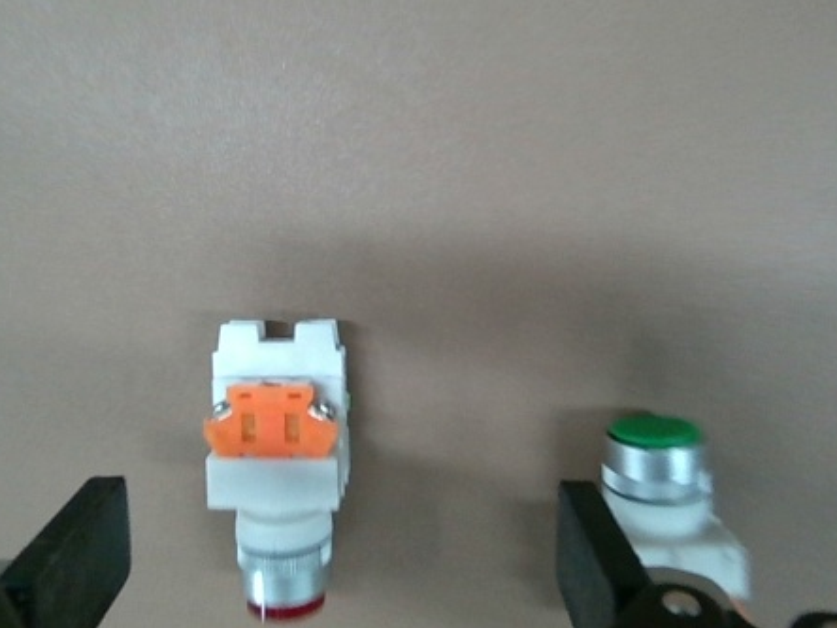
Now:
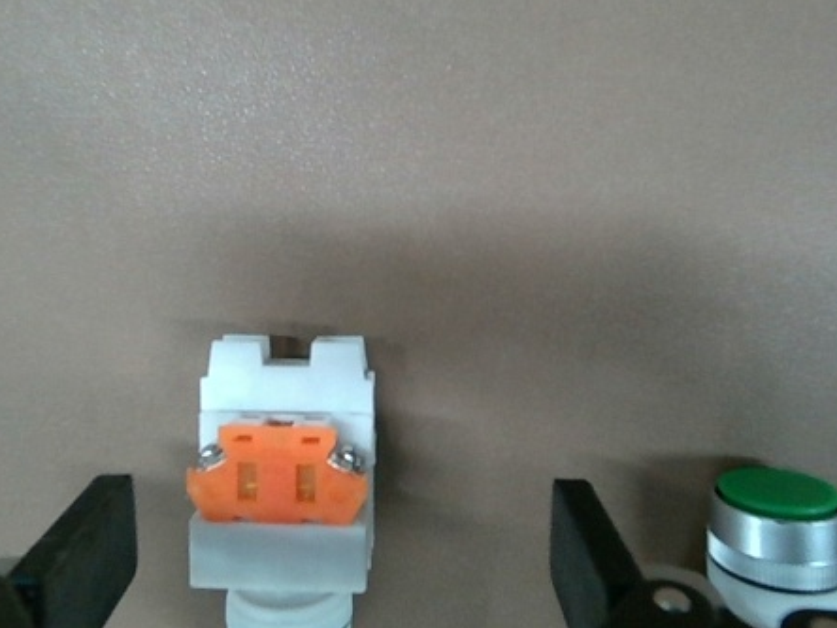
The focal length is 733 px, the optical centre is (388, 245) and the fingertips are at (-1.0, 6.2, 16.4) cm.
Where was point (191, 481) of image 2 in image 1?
[206, 429]
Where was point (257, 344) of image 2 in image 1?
[255, 326]
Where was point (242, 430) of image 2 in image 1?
[243, 390]
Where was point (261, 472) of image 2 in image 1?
[258, 420]
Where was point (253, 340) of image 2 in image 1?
[252, 324]
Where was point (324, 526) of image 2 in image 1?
[306, 460]
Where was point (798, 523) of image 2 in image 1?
[665, 453]
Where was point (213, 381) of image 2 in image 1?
[222, 355]
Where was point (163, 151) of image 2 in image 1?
[180, 181]
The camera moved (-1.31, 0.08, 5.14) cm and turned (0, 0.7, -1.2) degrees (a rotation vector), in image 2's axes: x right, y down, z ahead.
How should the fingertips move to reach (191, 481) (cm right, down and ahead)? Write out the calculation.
Same point in image 1: (206, 429)
Lens distortion: small
Corrected for the turn = (206, 429) rotated by (0, -0.7, 1.2) degrees = (193, 426)
Disparity in y = 426 - 481 = -55 px
Pixels from centre = 426 - 245 = 181 px
Depth = (focal length * move down - pixels from centre * move ahead) / disparity = (733 * 0.08 - 181 * 5.14) / (-55) = (58.64 - 930.34) / (-55) = -871.7 / (-55) = 15.8 cm
Right of the camera = (x - centre x) * depth / focal length = (191 - 388) * 15.8 / 733 = -4.2 cm
Down from the camera = (y - centre y) * depth / focal length = (481 - 245) * 15.8 / 733 = 5.1 cm
From the fingertips = (right, down, depth) - fingertips = (-4.2, 5.1, 15.8) - (-1.0, 6.2, 16.4) = (-3.2, -1.1, -0.6) cm
Would the fingertips close on that exact spot? maybe
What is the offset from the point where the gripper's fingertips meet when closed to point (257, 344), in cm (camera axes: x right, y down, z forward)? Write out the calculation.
Same point in image 1: (255, 326)
Lens distortion: small
Corrected for the turn = (255, 326) rotated by (0, -0.7, 1.2) degrees = (244, 323)
Disparity in y = 323 - 344 = -21 px
Pixels from centre = 323 - 245 = 78 px
Depth = (focal length * move down - pixels from centre * move ahead) / disparity = (733 * 0.08 - 78 * 5.14) / (-21) = (58.64 - 400.92) / (-21) = -342.28 / (-21) = 16.3 cm
Right of the camera = (x - centre x) * depth / focal length = (257 - 388) * 16.3 / 733 = -2.9 cm
Down from the camera = (y - centre y) * depth / focal length = (344 - 245) * 16.3 / 733 = 2.2 cm
From the fingertips = (right, down, depth) - fingertips = (-2.9, 2.2, 16.3) - (-1.0, 6.2, 16.4) = (-1.9, -4.0, -0.1) cm
Would the fingertips close on that exact spot? no
